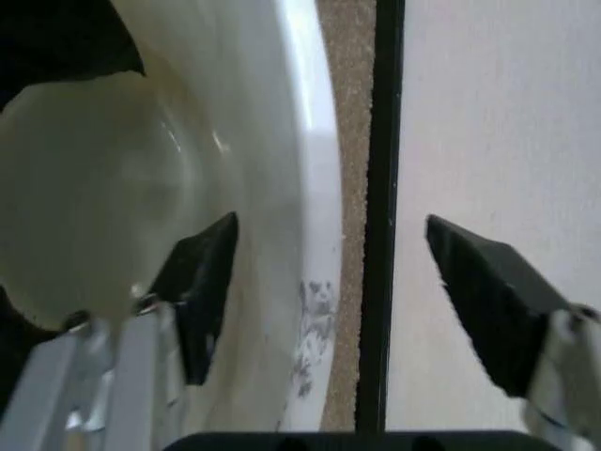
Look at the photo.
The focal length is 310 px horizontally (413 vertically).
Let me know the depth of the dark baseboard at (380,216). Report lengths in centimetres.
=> ~35.4 centimetres
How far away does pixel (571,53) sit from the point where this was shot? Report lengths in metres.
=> ~0.174 metres
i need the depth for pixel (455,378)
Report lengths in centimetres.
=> ~24.4 centimetres
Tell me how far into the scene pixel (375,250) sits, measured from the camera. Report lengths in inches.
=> ~14.3 inches
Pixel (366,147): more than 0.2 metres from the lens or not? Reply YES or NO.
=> YES
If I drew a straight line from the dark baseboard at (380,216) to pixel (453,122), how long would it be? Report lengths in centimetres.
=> ~12.1 centimetres
